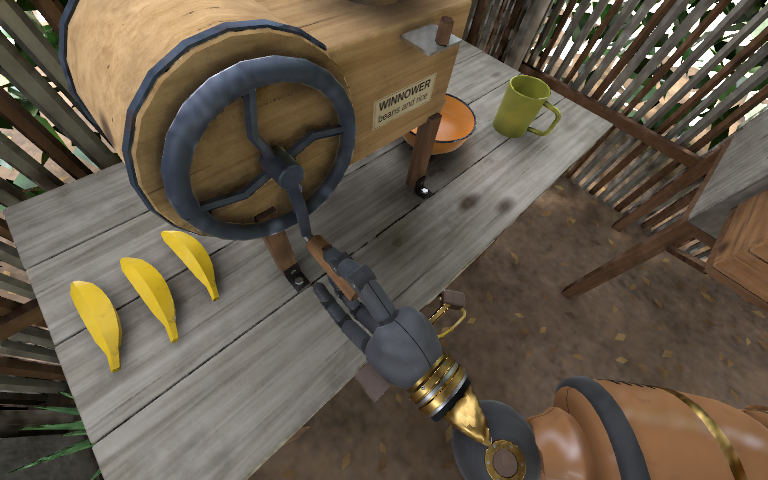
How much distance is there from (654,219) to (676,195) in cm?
17.1

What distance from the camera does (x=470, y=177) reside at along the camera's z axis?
601 mm

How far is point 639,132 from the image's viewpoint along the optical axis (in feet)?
4.521

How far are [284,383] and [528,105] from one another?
685 mm

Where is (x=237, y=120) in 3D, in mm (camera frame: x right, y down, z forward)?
(-118, -96, 229)

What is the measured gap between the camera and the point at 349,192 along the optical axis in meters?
0.551

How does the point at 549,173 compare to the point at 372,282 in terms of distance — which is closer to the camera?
the point at 372,282

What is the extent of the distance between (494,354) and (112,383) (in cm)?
120.1

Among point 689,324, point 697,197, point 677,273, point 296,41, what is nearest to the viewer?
point 296,41

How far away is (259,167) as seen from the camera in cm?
27.5

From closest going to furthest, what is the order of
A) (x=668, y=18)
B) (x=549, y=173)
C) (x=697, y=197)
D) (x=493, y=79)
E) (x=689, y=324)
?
(x=549, y=173) < (x=493, y=79) < (x=697, y=197) < (x=668, y=18) < (x=689, y=324)

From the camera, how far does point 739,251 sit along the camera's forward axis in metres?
0.599

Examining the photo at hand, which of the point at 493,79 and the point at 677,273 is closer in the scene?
the point at 493,79

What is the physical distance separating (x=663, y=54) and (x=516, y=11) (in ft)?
2.146

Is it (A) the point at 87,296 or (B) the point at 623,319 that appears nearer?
(A) the point at 87,296

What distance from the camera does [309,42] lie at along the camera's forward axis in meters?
0.228

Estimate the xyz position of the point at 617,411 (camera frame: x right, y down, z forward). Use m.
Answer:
(0.182, 0.134, 0.223)

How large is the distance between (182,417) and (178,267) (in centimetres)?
21.2

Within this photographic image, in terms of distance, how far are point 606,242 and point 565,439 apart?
1703 mm

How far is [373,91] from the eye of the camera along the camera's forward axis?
12.43 inches

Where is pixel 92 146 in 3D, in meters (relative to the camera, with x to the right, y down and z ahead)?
(-0.609, -0.195, 0.596)

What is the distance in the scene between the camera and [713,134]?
48.28 inches

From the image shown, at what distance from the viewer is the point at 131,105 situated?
180 mm
